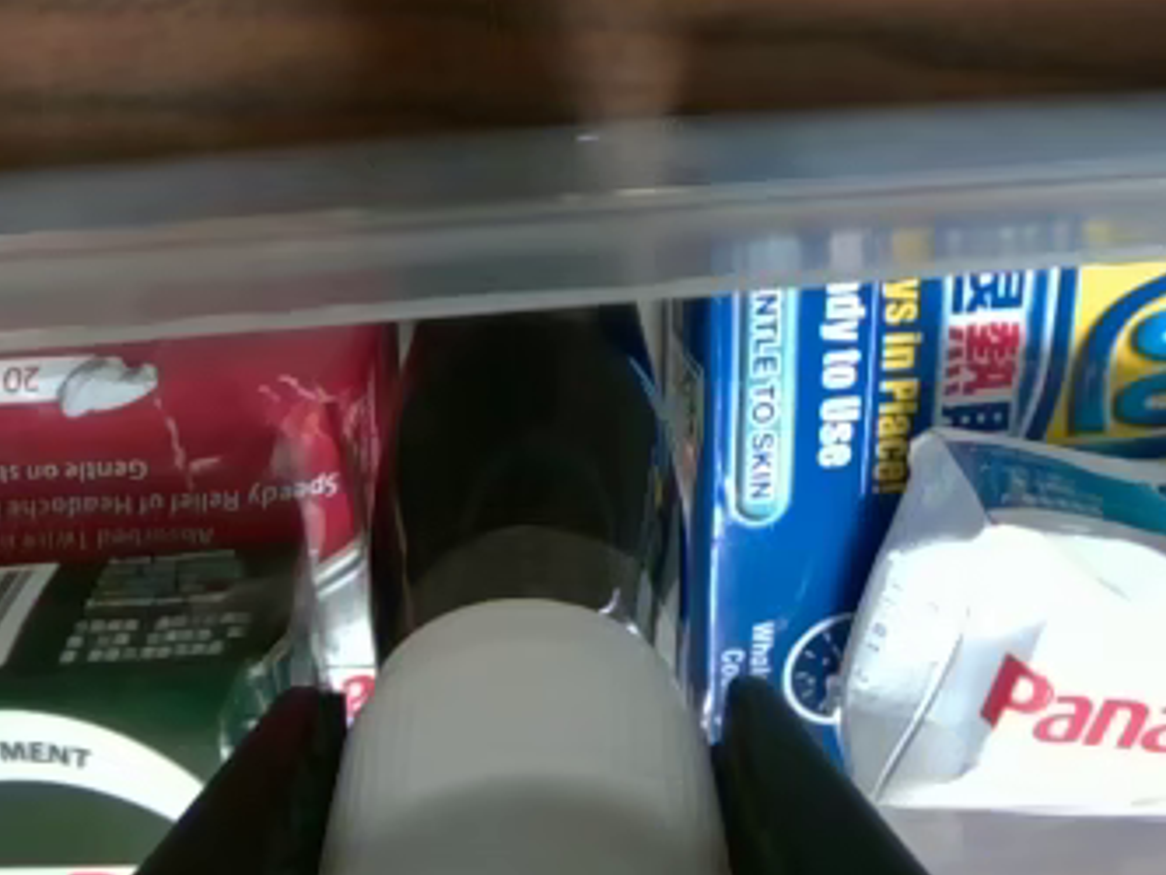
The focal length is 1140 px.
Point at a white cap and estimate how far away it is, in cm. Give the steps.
Location: (523, 848)
Opposite edges: (337, 785), (712, 785)
Size in pixels = 712 - 337 = 375 px
Actual size: about 2.5 cm
Depth = focal length * actual size / size in pixels = 1140 * 2.5 / 375 = 7.6 cm
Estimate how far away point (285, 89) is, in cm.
16.8
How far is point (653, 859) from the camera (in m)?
0.070
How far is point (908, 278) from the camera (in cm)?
15.1
